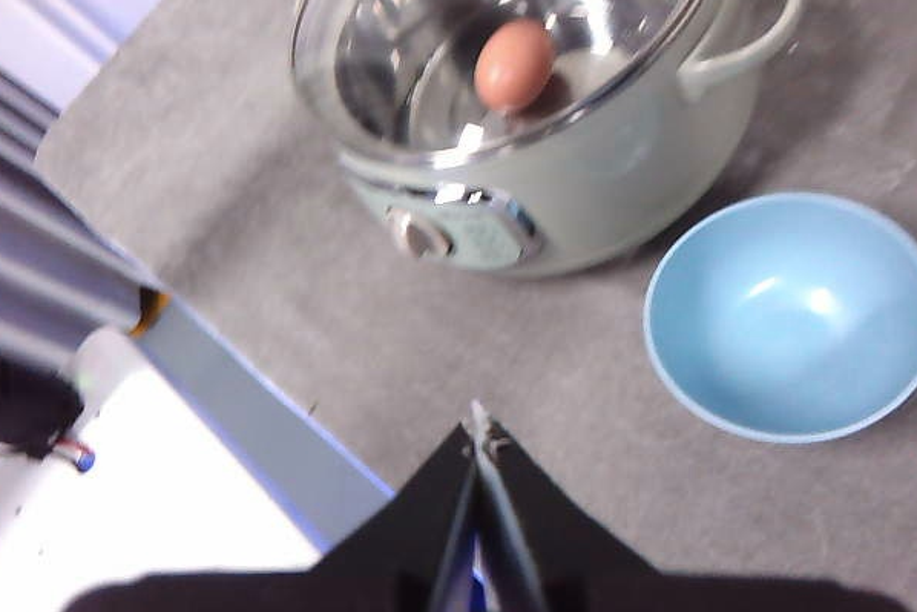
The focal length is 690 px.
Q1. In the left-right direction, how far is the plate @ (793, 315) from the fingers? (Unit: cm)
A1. Roughly 15.9 centimetres to the right.

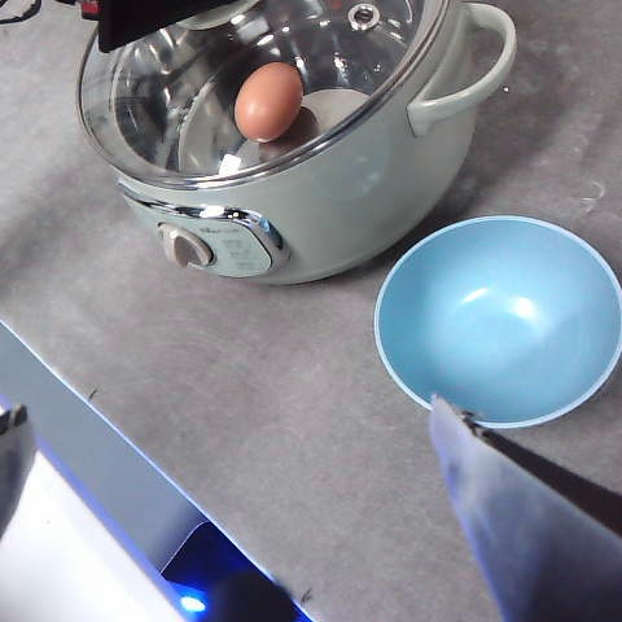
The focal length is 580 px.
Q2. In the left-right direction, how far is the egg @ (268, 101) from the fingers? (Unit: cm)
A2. Roughly 2.1 centimetres to the right.

